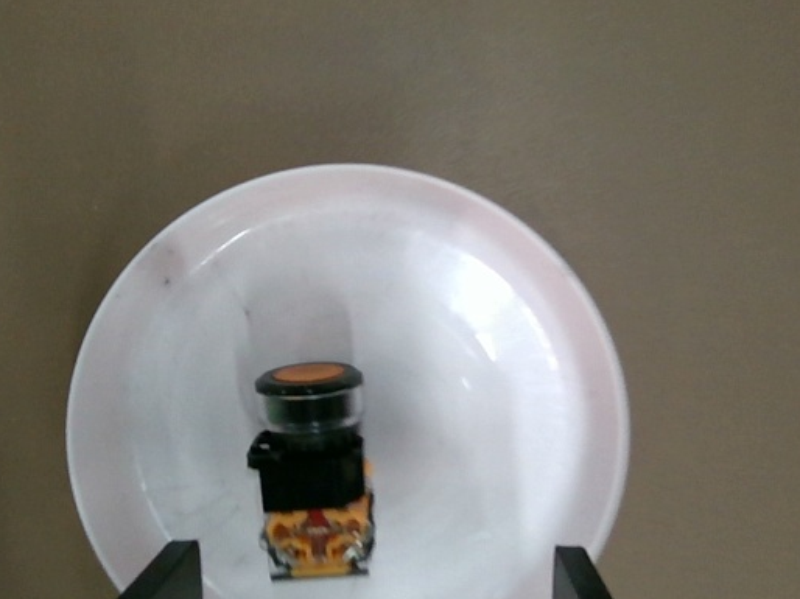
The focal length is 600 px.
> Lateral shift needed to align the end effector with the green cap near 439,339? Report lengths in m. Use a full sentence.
I don't see any green cap in this image.
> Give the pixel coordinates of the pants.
I can't tell, because I don't see any pants.
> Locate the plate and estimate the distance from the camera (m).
497,357, 0.204 meters
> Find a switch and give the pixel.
310,464
